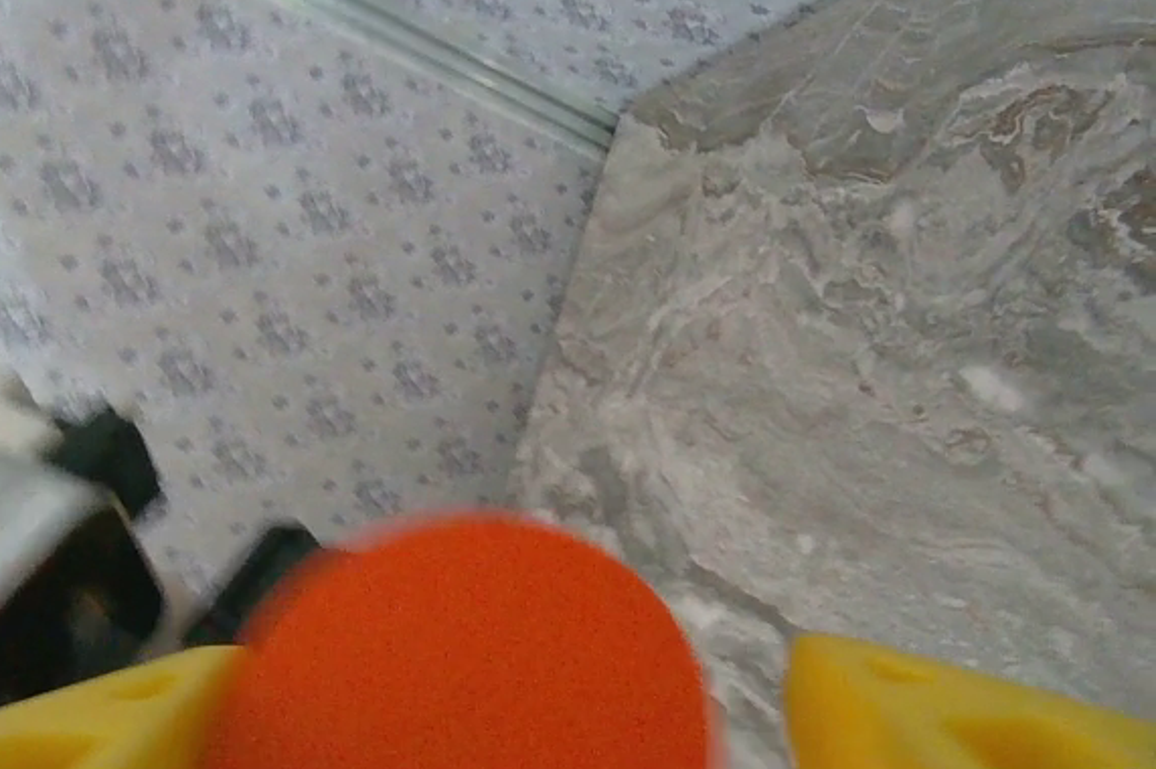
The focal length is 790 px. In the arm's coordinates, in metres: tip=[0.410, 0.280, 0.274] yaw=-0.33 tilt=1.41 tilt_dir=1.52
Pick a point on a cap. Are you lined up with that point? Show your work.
Cap: pixel (470, 685)
Where the gripper would land if lowered straight down: (519, 678)
Offset right in the image ≈ 0.006 m (measured in the arm's xy plane; from this camera angle, the point appears left of the landing spot)
Offset up in the image ≈ -0.006 m
Image right, in the arm's axes = (cos(yaw), sin(yaw)) = (cos(-0.33), sin(-0.33)) = (0.946, -0.324)
Image up, in the arm's axes = (-sin(yaw), cos(yaw)) = (0.324, 0.946)
Move = offset right · image right + offset up · image up = 0.006 · (0.946, -0.324) + (-0.006) · (0.324, 0.946) = (0.004, -0.008) m
New position = tip + move = (0.410, 0.280) + (0.004, -0.008) = (0.414, 0.272) m
Length of the move = √(0.004² + (-0.008)²) = 0.009 m
Lined up (within 0.02 m)? 0.009 < 0.02, so yes
